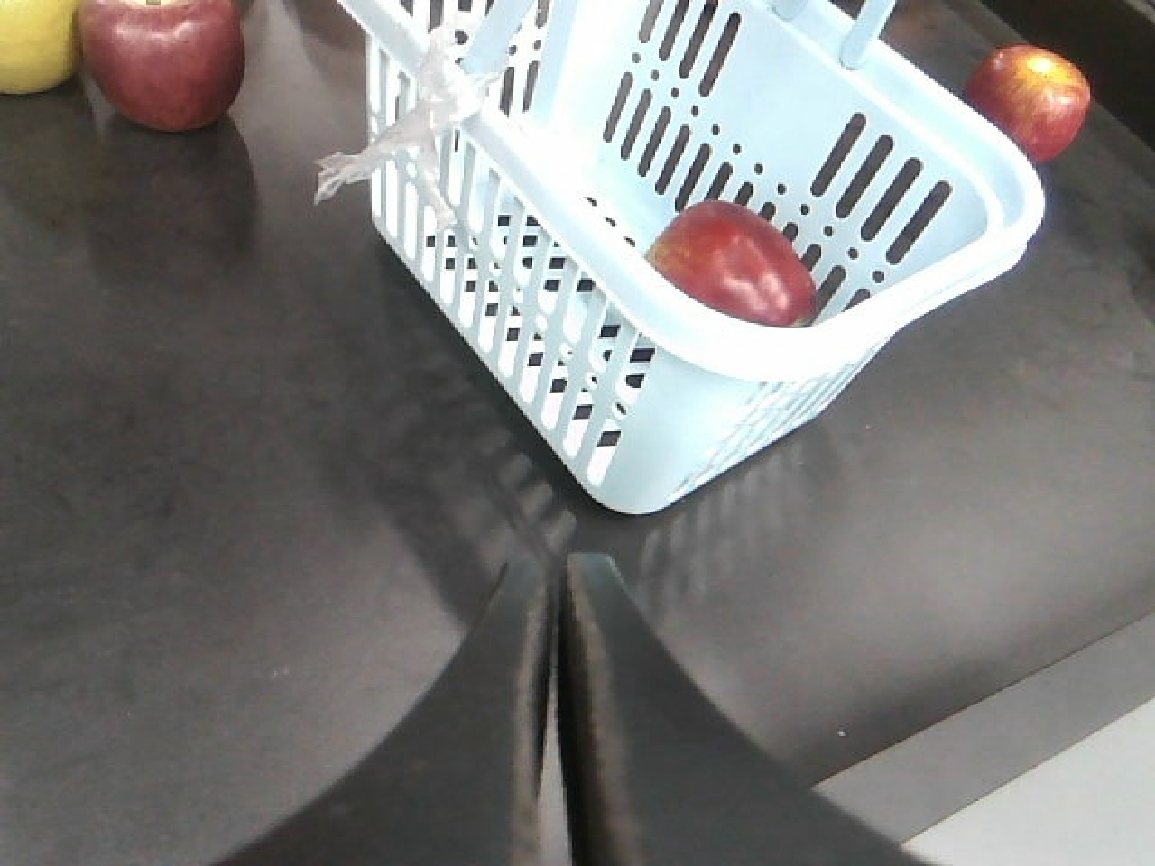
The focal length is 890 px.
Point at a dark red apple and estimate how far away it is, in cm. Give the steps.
Location: (715, 251)
Opposite edges: (669, 222), (815, 309)
Apparent size = √((815 - 669)² + (309 - 222)²) = 170 px
Actual size ≈ 7.9 cm
Depth = focal length · actual size / apparent size = 890 · 7.9 / 170 = 41.4 cm
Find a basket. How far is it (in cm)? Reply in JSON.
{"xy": [632, 109], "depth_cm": 49.4}
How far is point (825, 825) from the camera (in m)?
0.06
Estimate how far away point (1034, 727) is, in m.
0.35
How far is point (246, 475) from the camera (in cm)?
36.4
